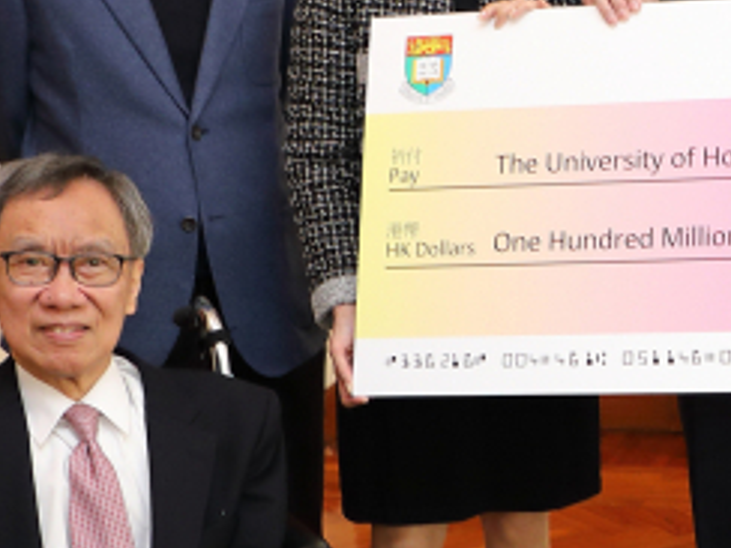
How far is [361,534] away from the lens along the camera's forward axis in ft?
13.4

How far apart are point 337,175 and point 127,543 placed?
616 mm

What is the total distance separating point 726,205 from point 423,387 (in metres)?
0.46

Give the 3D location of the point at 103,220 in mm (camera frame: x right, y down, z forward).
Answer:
(-306, -64, 1967)

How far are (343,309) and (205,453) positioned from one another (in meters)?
0.37

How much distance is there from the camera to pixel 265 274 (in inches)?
97.0

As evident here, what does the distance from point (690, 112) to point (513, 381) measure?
422 mm

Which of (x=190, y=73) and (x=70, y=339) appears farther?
(x=190, y=73)

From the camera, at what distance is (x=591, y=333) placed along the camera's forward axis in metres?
2.16

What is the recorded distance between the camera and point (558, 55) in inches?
86.4

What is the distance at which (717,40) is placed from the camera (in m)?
2.15

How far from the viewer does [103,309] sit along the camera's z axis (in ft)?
6.44

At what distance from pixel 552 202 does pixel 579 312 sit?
150 mm

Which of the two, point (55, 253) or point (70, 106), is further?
point (70, 106)

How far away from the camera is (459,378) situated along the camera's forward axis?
218cm

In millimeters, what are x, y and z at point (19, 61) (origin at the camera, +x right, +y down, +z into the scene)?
(-506, -313, 2459)

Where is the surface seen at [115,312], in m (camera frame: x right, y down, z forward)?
(-0.29, 0.04, 1.98)

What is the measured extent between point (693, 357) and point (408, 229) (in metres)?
0.41

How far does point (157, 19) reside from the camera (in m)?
2.40

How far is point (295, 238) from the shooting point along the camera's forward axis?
98.6 inches
